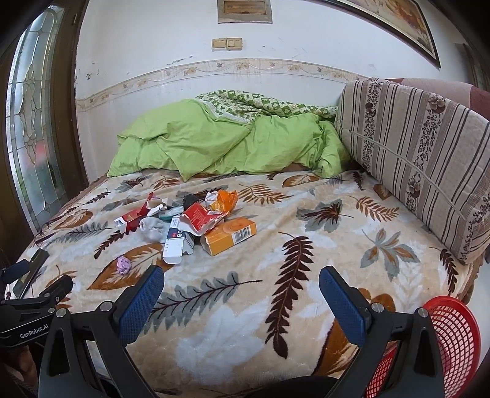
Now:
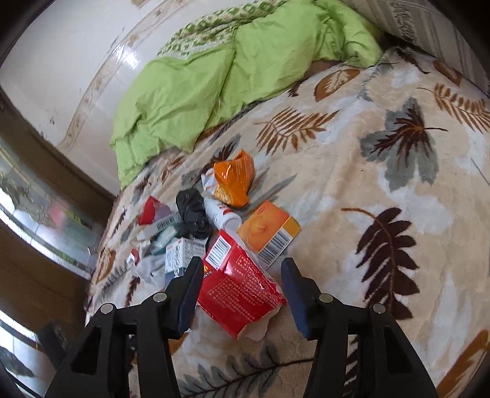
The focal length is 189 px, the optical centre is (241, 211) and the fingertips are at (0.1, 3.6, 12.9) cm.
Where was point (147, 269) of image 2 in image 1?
[150, 223]
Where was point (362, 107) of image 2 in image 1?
[306, 196]
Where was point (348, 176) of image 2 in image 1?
[285, 221]
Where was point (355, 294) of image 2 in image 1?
[280, 258]
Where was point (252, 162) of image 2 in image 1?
[236, 200]
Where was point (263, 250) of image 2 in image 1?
[237, 232]
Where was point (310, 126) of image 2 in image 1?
[273, 197]
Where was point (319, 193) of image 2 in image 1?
[268, 224]
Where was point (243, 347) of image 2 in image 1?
[215, 274]
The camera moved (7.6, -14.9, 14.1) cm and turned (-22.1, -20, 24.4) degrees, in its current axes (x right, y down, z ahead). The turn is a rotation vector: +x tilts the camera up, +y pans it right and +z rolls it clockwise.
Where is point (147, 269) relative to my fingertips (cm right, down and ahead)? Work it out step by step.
In image 1: (150, 223)
Lens distortion: large, but it mostly cancels out here
With the camera's turn undone = (150, 223) rotated by (22.1, 20, -24.4) degrees = (217, 173)
Parallax in y = 173 - 269 = -96 px
Pixels from centre = 173 - 211 = -38 px
Depth = (focal length * move down - pixels from centre * move ahead) / parallax = (189 * (-14.9) - (-38) * 14.1) / (-96) = (-2816.1 - (-535.8)) / (-96) = -2280.3 / (-96) = 23.8 cm
Right of the camera ~ -13.6 cm
Down from the camera ~ 8.4 cm
Offset = (right, down, depth) - fingertips = (-13.6, 8.4, 23.8) - (0.1, 3.6, 12.9) = (-13.7, 4.8, 10.9) cm
Between the fingers? no
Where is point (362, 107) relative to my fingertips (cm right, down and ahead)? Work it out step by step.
In image 1: (306, 196)
Lens distortion: too large to triangulate
Depth by eye ~ 19.4 cm
Right of the camera ~ 17.0 cm
Down from the camera ~ -14.6 cm
Offset = (right, down, depth) - fingertips = (17.0, -14.6, 19.4) - (0.1, 3.6, 12.9) = (16.9, -18.2, 6.5) cm
Between the fingers? no
